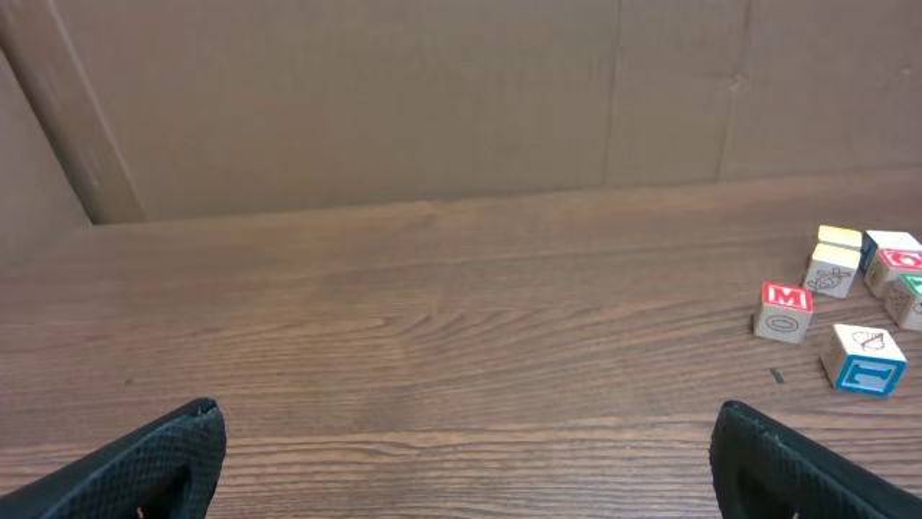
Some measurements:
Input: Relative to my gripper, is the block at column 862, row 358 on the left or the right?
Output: right
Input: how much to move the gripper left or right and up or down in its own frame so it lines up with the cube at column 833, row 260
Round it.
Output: right 0.30 meters; down 0.09 meters
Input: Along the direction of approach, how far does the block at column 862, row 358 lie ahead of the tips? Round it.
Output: 0.16 meters
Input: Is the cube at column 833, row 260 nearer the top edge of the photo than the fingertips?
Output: yes
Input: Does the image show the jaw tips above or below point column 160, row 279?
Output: below
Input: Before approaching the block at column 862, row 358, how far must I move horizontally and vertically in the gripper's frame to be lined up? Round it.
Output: right 0.25 meters; down 0.11 meters
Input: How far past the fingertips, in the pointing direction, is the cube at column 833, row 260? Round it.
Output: 0.27 meters
